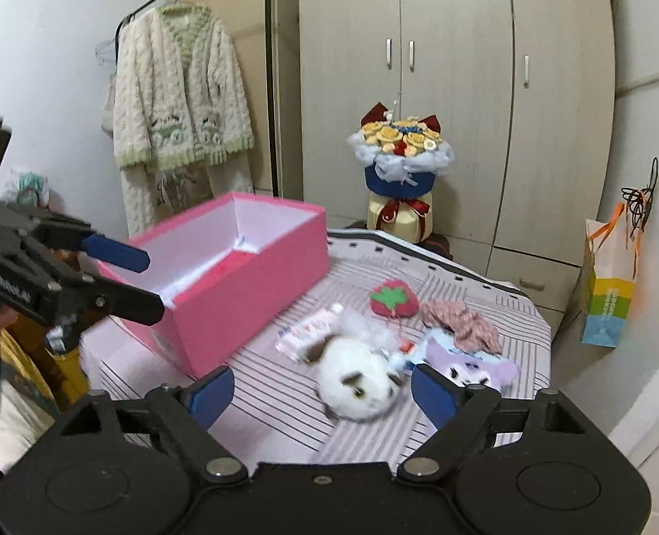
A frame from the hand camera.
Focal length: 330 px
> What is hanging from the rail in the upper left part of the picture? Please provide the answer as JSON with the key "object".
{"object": "cream knitted cardigan with green trim"}
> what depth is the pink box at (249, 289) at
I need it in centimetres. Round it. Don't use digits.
Thirty-nine centimetres
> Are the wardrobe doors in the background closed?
Yes, they are closed.
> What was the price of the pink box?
The photo does not show this.
